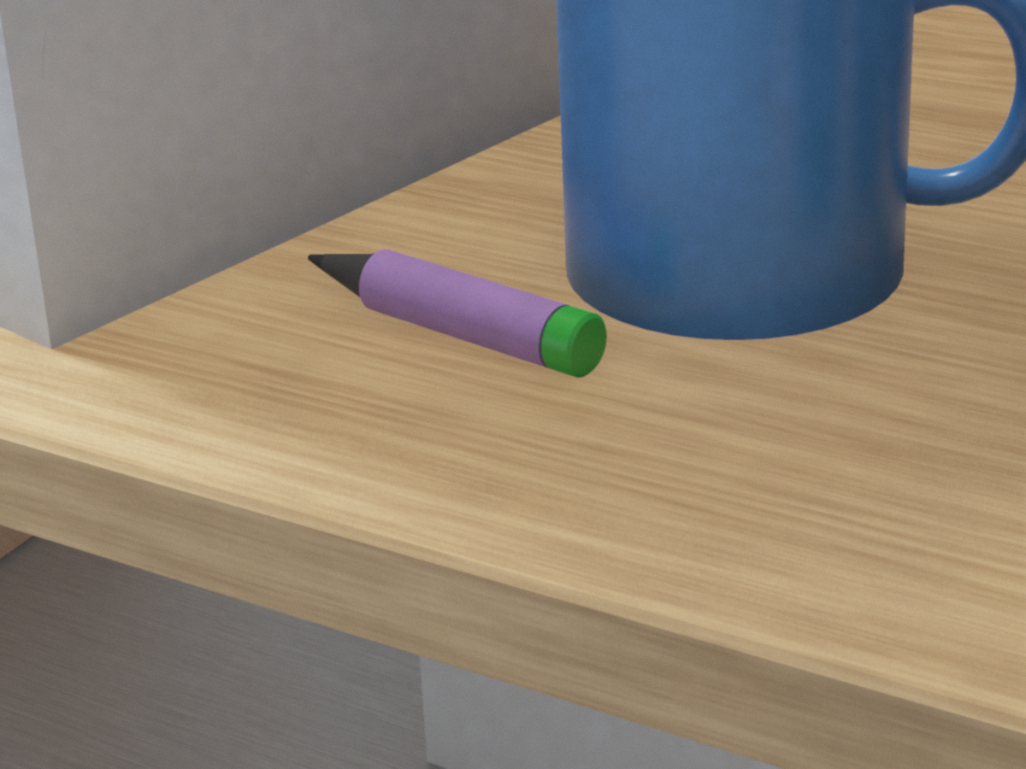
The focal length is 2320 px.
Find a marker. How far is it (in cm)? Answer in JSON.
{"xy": [472, 308], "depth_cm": 58.7}
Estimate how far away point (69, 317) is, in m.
0.607
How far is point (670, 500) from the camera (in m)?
0.526
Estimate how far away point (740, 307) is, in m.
0.590
